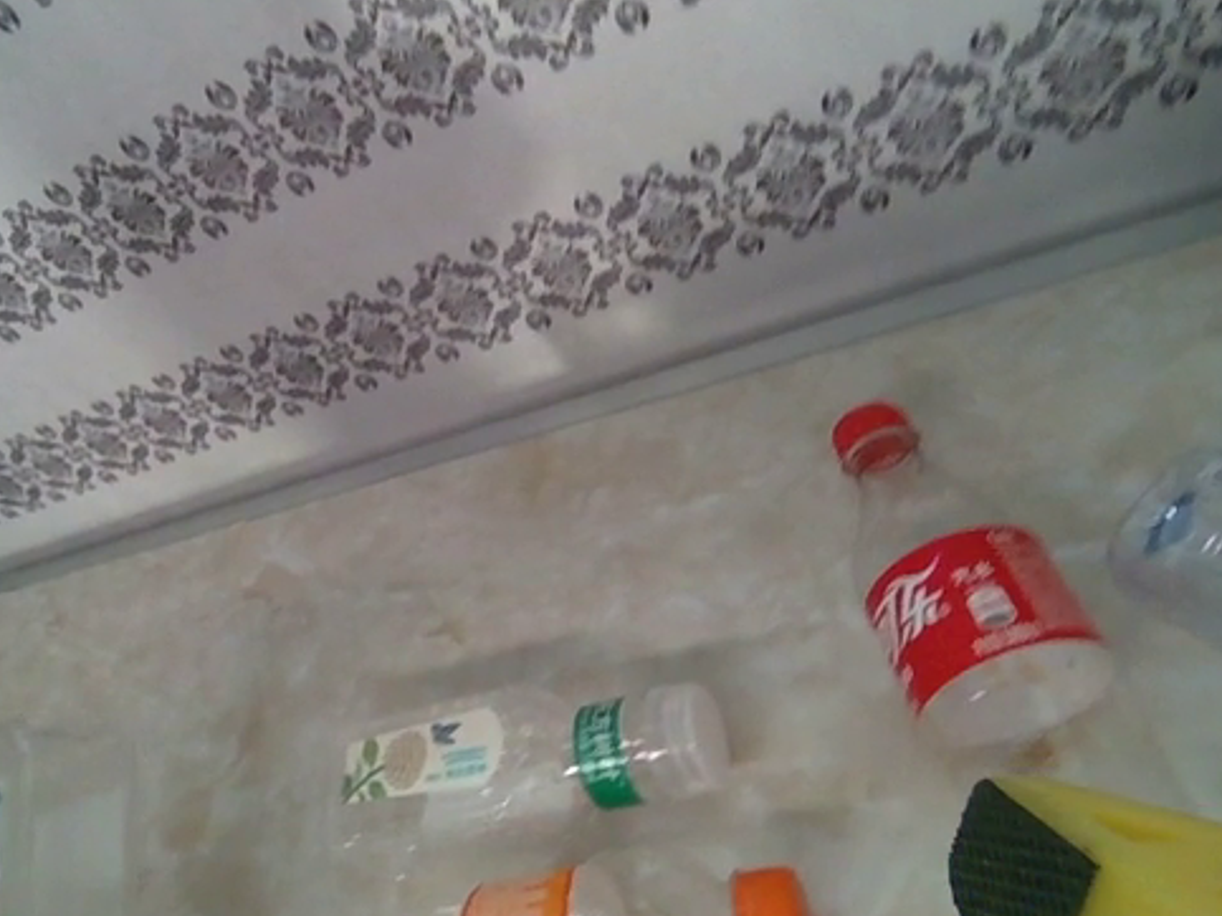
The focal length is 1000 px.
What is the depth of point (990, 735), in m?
0.324
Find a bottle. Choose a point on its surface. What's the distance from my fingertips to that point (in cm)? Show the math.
Where the fingertips would meet: pixel (475, 829), depth ≈ 9.3 cm
Bottle: pixel (1000, 656), depth ≈ 29.5 cm
Ahead = object depth - fingertip depth = 29.5 - 9.3 = 20.2 cm
Right of the fingertips ≈ 15.8 cm
Down from the fingertips ≈ 2.5 cm
Straight-line distance = sqrt(ahead^2 + right^2 + down^2) = sqrt(20.2^2 + 15.8^2 + 2.5^2) = 25.8 cm
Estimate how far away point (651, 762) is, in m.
0.360
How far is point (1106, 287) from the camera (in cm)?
41.2
